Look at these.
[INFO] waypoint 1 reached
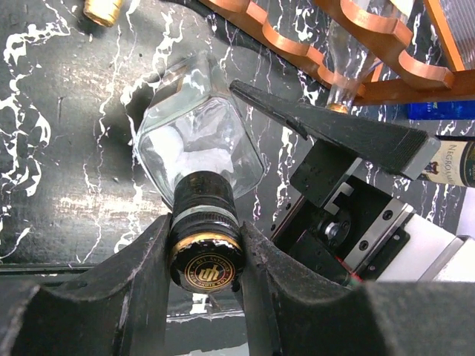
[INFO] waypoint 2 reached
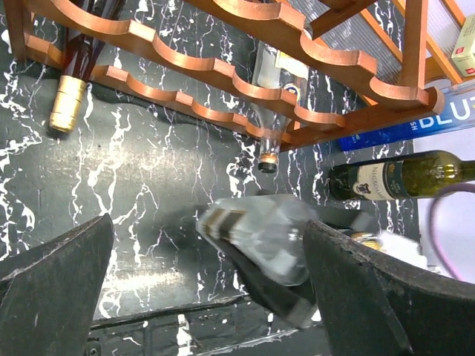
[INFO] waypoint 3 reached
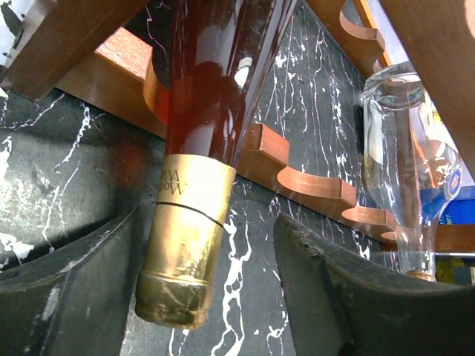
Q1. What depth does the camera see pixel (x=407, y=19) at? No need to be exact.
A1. 84mm

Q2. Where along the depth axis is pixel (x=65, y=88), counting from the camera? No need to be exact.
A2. 123mm

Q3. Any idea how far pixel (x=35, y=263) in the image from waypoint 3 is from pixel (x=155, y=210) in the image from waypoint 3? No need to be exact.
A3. 47mm

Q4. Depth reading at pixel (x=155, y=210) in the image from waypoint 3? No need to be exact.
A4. 122mm

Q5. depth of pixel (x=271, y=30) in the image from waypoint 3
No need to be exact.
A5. 142mm

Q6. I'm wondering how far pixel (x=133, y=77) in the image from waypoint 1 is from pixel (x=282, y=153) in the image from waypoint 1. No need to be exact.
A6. 223mm

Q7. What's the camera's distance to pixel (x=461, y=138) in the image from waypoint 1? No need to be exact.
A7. 486mm

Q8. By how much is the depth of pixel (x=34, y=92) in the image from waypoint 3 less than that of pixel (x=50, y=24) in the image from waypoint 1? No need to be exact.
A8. 169mm

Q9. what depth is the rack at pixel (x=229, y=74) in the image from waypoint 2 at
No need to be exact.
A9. 360mm

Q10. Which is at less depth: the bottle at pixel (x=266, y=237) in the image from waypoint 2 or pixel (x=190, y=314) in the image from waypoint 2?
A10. the bottle at pixel (x=266, y=237) in the image from waypoint 2

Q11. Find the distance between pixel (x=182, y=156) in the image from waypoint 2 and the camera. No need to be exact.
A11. 486mm

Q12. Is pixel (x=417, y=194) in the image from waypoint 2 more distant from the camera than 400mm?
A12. yes

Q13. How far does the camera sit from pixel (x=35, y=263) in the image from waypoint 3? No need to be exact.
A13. 83mm

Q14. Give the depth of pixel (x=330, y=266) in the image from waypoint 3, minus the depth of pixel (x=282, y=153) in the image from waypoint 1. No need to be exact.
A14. -367mm

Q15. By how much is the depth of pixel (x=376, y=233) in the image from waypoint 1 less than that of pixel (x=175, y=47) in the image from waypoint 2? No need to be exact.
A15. 324mm

